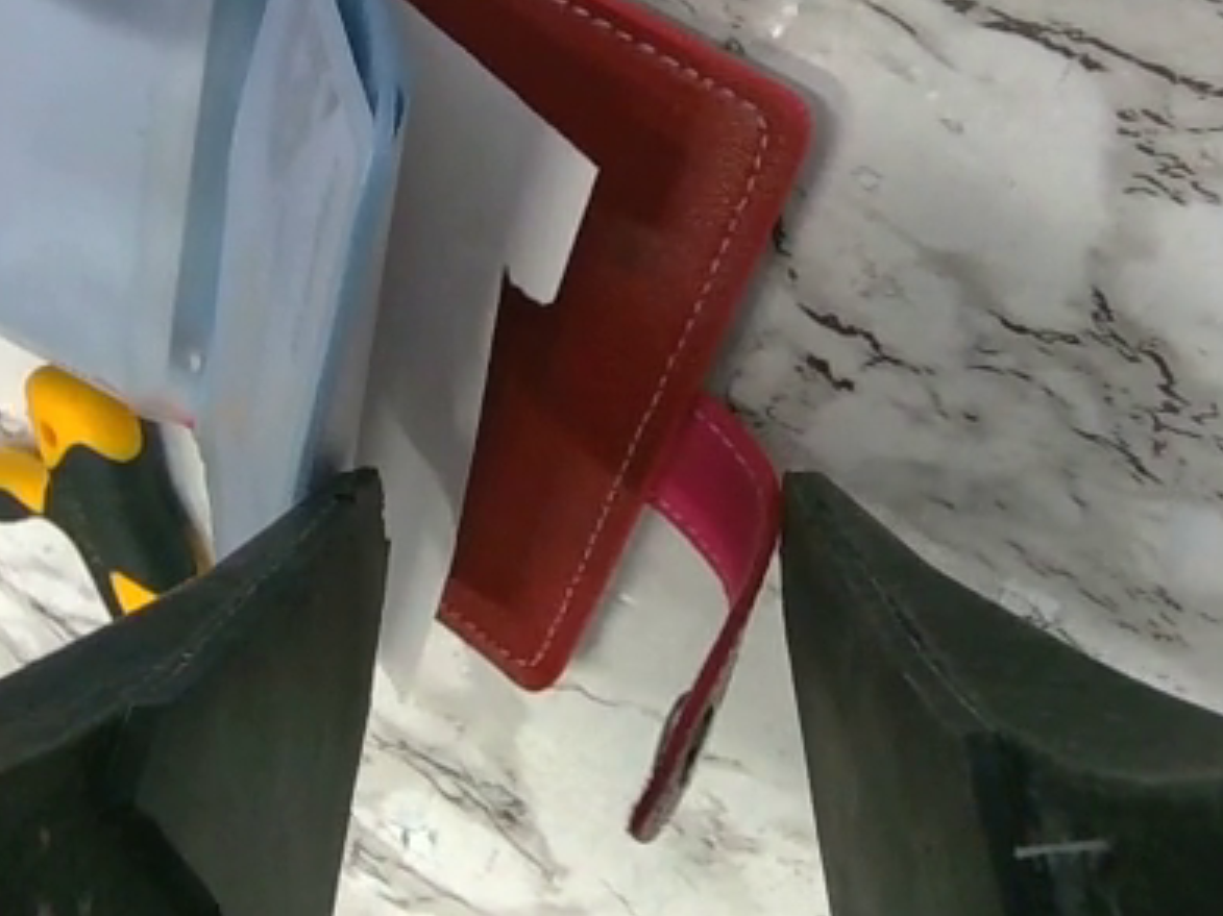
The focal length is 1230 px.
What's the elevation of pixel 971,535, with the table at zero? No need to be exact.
0 centimetres.
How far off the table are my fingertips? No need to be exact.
2 centimetres.
